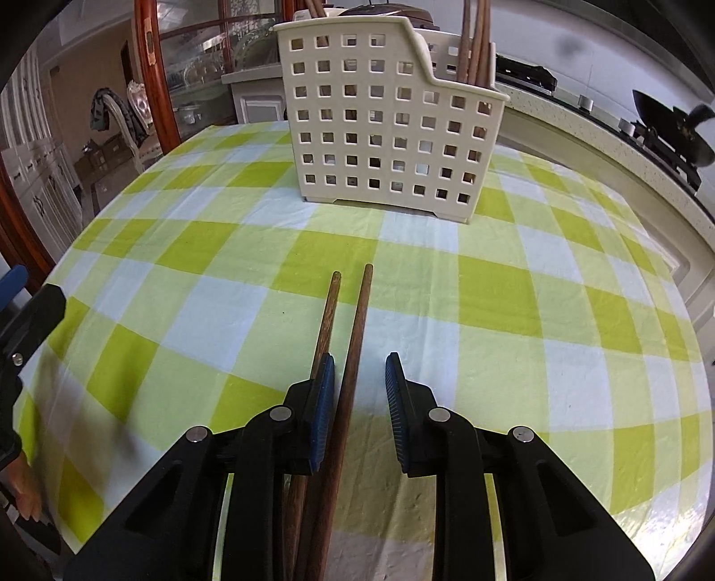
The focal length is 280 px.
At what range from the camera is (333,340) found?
0.141 meters

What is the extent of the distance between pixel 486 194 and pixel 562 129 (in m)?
0.281

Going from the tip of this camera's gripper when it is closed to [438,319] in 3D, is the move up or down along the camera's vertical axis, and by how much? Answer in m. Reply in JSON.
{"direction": "up", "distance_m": 0.023}

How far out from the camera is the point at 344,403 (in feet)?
0.394

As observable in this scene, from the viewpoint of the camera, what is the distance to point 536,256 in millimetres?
183

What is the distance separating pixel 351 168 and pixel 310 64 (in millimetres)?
84

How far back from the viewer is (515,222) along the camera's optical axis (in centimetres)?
20.9

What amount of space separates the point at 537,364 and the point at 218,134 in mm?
535

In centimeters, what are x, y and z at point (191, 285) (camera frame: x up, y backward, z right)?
(0.7, -16.4, -11.5)

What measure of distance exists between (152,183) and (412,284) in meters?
0.370

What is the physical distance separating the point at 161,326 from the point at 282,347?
88mm

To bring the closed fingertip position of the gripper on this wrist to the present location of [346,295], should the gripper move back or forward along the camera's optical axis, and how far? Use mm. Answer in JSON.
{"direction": "forward", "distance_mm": 30}

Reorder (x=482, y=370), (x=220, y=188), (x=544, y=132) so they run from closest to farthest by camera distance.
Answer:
(x=482, y=370), (x=220, y=188), (x=544, y=132)

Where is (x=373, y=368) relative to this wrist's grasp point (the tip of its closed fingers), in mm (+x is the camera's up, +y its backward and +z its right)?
(1, -2, 6)

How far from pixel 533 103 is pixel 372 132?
37.6cm

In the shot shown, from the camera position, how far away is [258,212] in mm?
213

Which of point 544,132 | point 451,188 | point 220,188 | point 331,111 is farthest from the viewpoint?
point 544,132

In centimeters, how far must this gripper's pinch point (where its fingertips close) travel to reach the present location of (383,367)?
1.1

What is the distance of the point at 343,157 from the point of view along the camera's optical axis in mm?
179

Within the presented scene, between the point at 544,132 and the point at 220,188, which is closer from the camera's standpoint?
the point at 220,188

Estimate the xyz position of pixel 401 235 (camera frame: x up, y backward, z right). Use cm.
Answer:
(4.3, -19.2, 3.0)

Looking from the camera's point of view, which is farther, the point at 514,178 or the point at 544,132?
the point at 544,132

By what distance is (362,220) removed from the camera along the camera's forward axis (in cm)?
20.3

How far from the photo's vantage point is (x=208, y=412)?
0.114 m

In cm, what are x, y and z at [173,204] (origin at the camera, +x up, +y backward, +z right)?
(9.8, -23.5, -20.0)

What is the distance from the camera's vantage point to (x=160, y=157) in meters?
1.461

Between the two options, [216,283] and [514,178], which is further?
[514,178]
